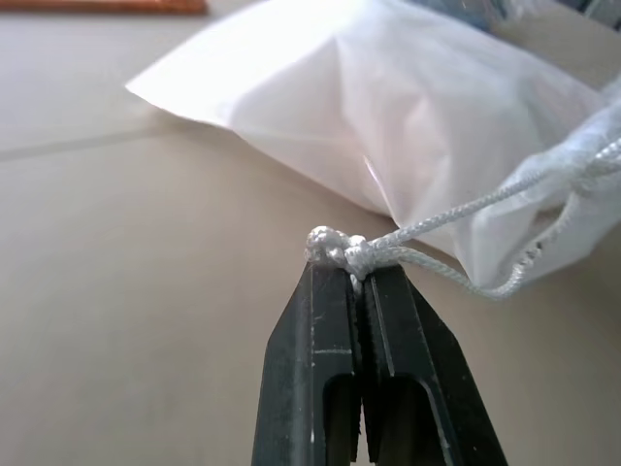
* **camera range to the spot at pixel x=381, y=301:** 6.9cm
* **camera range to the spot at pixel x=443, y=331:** 6.6cm
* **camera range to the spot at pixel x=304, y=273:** 8.0cm
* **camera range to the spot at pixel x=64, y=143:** 18.8cm
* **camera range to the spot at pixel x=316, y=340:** 6.3cm
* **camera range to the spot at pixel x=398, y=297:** 7.0cm
